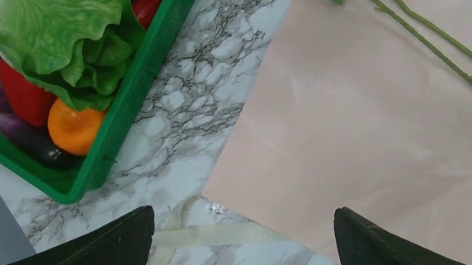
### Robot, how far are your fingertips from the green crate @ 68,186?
Around 33.7 cm.

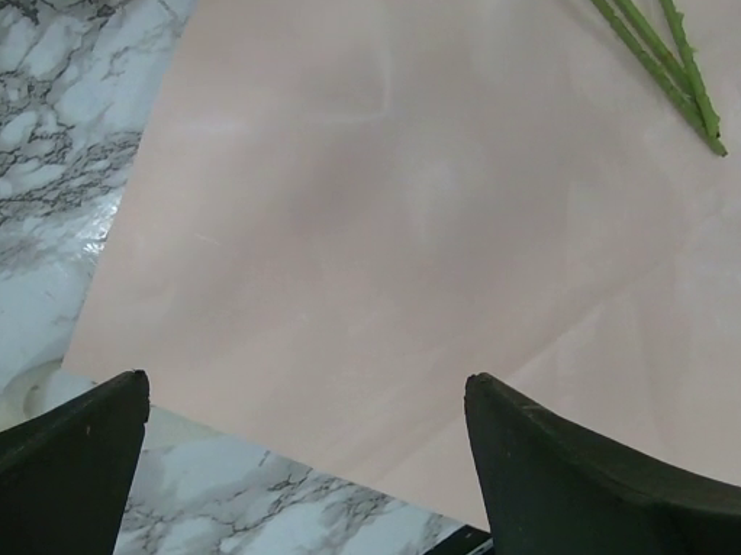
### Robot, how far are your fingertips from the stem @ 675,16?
Around 26.6 cm.

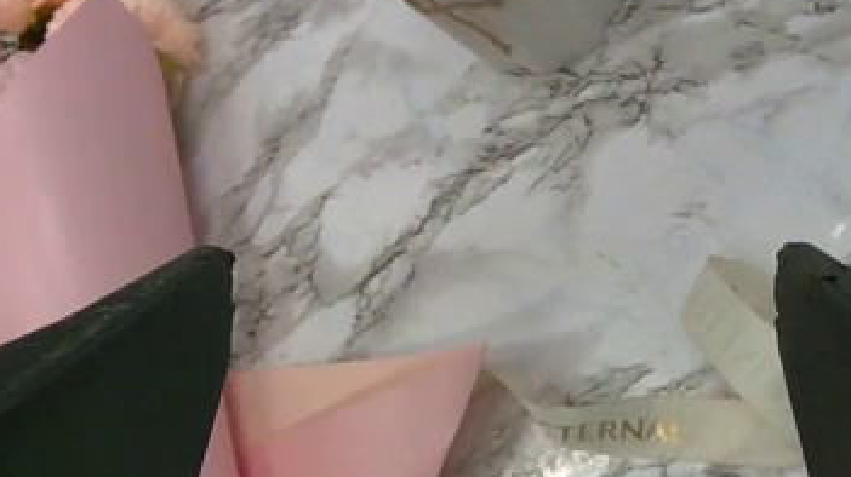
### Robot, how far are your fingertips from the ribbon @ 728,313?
Around 25.1 cm.

